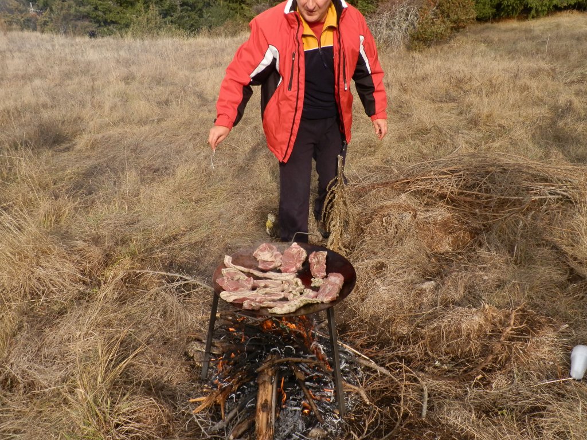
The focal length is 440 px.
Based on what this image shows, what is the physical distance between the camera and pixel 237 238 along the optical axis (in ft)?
12.9

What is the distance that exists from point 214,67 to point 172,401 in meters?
8.98

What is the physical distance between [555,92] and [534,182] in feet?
13.8

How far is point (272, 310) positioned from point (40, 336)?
5.53 feet

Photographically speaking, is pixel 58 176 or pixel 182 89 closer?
pixel 58 176

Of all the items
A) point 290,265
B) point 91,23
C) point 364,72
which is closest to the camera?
point 290,265

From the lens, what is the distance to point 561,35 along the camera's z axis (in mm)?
11953

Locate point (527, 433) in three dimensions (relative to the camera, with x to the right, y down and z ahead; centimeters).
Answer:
(108, 98, 202)

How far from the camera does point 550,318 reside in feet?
8.75

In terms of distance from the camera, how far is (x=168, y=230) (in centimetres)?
392

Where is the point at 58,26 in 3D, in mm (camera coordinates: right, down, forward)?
(-10697, -8842, 20000)

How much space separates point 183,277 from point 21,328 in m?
1.06

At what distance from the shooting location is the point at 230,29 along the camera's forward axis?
1956cm

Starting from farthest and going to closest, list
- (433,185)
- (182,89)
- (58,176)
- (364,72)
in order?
1. (182,89)
2. (58,176)
3. (433,185)
4. (364,72)

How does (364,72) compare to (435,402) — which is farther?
(364,72)

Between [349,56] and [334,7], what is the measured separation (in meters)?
0.32

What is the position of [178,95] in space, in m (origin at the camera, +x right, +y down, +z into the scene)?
(-2.09, -2.27, 7.98)

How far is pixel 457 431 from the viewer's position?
6.87 ft

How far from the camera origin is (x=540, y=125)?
571cm

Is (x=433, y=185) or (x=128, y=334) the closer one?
(x=128, y=334)

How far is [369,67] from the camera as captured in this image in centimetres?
308

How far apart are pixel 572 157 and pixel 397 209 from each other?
8.04 ft

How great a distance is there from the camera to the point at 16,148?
5.62 meters
